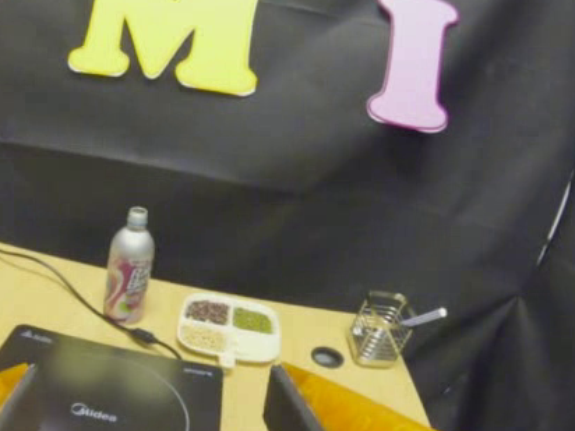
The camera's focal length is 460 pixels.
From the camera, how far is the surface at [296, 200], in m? Roughly 0.854 metres from the viewpoint.
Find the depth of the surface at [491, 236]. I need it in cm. The surface at [491, 236] sits about 90.2 centimetres away.
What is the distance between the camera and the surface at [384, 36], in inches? Depth: 31.0 inches.
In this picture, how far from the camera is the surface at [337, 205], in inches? Roughly 34.0 inches from the viewpoint.
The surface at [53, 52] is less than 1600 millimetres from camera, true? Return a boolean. True
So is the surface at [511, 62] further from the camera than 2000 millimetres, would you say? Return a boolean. False
